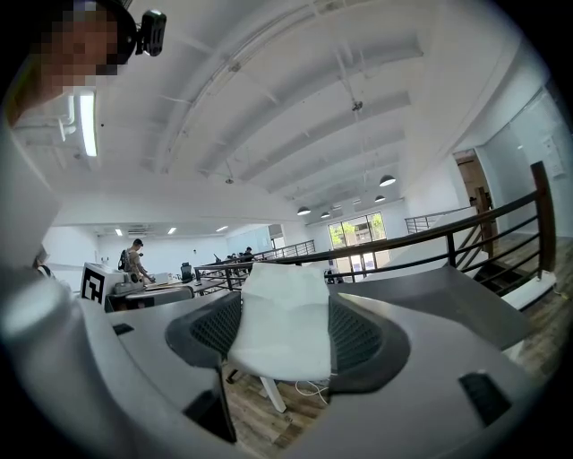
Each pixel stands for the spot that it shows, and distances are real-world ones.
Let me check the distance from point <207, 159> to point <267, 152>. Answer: 176 centimeters
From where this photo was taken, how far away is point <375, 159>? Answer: 443 centimeters
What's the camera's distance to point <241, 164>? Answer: 403 centimeters
